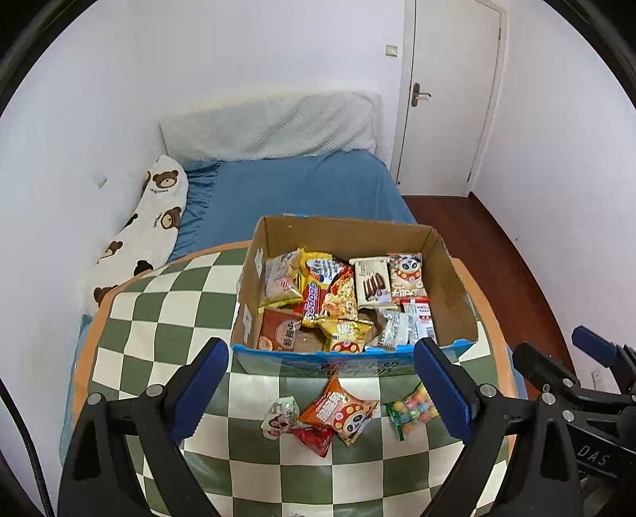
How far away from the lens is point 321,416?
296 mm

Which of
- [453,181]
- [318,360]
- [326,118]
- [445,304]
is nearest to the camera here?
[318,360]

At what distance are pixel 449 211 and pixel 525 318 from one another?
1.16m

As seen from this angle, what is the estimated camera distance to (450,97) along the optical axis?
134.9cm

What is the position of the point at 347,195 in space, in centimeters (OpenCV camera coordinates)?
(13.6, -39.4, 123.9)

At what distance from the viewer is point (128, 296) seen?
1.343 ft

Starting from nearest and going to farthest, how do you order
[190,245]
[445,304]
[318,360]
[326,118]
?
[318,360] < [445,304] < [190,245] < [326,118]

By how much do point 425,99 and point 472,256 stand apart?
126.2 centimetres

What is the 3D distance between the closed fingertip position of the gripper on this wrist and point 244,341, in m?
0.23

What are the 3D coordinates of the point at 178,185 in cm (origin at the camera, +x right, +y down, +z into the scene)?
(-86.1, -50.5, 121.4)

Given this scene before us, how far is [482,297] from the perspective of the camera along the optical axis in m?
0.46

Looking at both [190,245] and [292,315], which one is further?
[190,245]

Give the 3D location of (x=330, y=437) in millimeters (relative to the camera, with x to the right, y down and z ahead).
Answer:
(12, 241, 292)

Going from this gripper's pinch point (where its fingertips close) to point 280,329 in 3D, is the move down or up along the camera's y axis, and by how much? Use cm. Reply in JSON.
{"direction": "down", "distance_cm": 5.6}

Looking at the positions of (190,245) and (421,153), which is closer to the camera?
(190,245)

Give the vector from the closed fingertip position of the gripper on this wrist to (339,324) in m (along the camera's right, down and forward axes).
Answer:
(0.027, 0.045, 0.223)

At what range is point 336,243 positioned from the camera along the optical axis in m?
0.47

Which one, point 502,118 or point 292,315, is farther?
point 502,118

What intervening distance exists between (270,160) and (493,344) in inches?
62.75

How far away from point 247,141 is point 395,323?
62.92 inches

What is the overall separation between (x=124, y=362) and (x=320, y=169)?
55.27 inches

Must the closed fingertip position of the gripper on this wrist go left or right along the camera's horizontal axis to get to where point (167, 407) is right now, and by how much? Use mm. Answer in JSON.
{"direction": "left", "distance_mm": 51}

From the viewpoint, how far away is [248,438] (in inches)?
11.51

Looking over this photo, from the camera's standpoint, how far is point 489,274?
1.51 metres

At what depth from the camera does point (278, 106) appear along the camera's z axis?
4.384 ft

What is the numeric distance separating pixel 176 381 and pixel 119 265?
1.15 metres

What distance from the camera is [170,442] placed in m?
0.04
